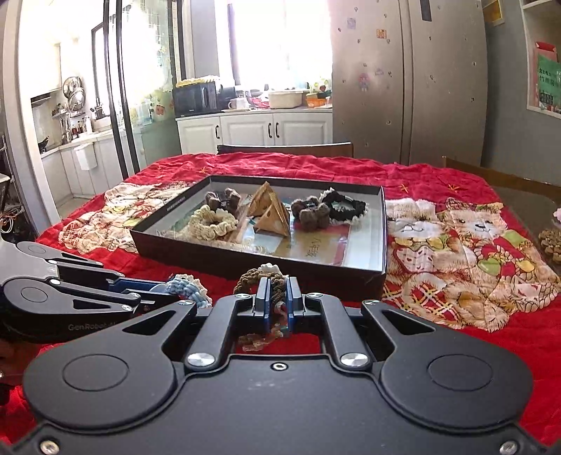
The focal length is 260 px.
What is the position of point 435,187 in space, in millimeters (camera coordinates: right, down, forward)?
(321, -68, 464)

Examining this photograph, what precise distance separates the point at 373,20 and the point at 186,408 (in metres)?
1.536

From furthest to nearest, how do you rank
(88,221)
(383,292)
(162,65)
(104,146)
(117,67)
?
(104,146), (162,65), (117,67), (88,221), (383,292)

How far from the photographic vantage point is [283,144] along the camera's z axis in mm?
1874

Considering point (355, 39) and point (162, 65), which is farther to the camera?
point (162, 65)

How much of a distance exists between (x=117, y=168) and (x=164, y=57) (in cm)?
119.0

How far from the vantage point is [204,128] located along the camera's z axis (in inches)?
78.96

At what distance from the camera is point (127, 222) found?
0.428 meters

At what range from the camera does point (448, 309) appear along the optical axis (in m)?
0.208

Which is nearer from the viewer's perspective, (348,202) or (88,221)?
(348,202)

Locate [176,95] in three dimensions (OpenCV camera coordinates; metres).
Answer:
(-0.881, -1.081, 1.955)

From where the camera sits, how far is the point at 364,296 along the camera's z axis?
0.768 ft

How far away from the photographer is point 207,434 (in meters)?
0.033

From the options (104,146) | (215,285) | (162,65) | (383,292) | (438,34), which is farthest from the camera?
(104,146)

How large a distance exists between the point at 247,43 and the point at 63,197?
3084 millimetres

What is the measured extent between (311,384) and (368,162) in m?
0.622

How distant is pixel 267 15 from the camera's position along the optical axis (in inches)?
70.92

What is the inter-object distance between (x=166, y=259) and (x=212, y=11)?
8.366ft

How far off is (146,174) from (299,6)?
2.069m

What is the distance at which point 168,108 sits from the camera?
205.5cm

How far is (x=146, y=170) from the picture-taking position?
0.688 meters

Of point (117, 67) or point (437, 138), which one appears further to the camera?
point (117, 67)

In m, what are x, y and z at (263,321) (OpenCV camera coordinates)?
(-0.005, 0.036, 0.087)
